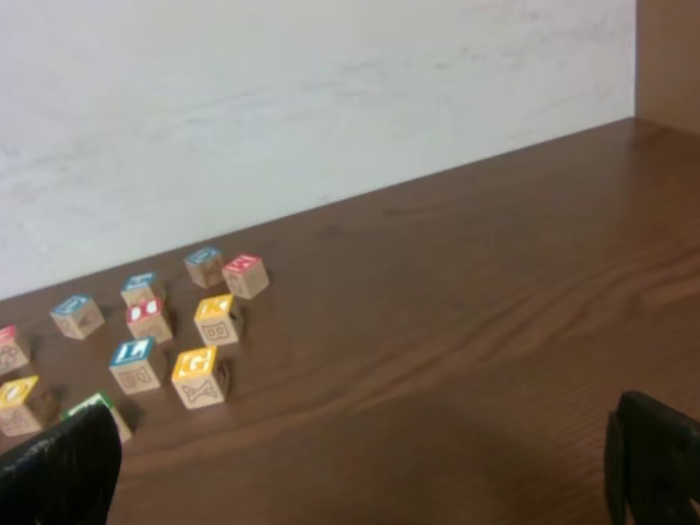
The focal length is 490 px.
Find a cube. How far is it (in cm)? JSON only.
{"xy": [200, 374], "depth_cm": 34.2}
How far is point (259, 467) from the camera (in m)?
0.301
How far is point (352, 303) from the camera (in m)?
0.431
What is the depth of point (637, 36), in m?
0.622
